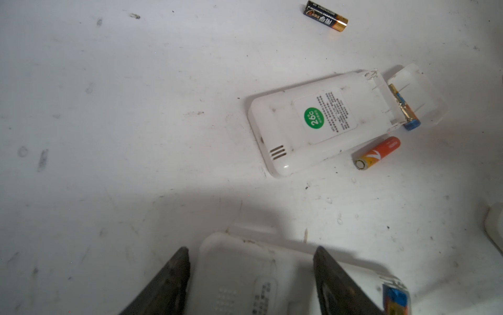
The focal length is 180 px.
[request] Tell me the horizontal and vertical moves to align the end effector with the white remote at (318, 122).
[reply] Right: 4.8 centimetres, then up: 5.1 centimetres
[request] Report the distance the white remote lies ahead of the fingertips along the gripper's heading.
[reply] 5.5 centimetres
